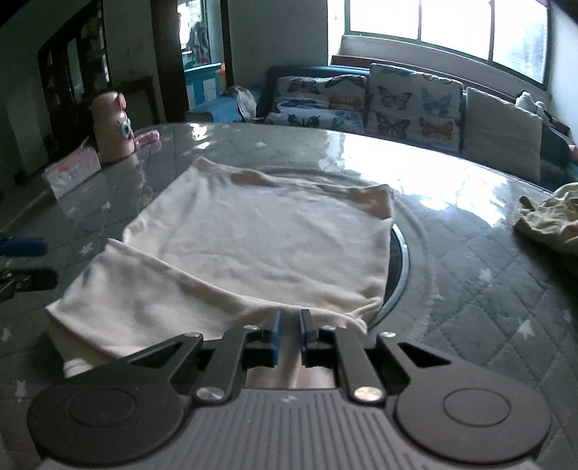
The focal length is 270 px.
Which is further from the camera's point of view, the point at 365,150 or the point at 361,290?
the point at 365,150

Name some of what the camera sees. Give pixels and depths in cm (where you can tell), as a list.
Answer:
- pink bottle (110, 125): 41.6 cm
- crumpled green garment (549, 221)
- white packet (72, 174): 38.2 cm

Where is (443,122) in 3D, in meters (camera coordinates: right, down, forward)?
(0.935, -0.777, 1.301)

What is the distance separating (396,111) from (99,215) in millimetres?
1628

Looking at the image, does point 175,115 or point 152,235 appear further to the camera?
point 175,115

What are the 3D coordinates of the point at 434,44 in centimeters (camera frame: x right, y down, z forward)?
(132.1, -188.1, 162.8)

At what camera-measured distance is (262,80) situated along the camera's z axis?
177.5 centimetres

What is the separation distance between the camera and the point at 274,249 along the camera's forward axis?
256mm

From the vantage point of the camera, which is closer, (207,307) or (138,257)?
(207,307)

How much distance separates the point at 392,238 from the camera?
0.883 ft

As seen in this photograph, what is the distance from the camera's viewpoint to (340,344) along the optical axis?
83mm

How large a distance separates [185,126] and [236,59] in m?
1.668

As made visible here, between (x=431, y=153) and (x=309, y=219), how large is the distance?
1.102 ft

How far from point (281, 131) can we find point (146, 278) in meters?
0.423

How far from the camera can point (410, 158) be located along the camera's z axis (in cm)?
41.8

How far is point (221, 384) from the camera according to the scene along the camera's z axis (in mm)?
58

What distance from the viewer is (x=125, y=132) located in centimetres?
44.5

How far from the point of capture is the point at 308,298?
212 millimetres
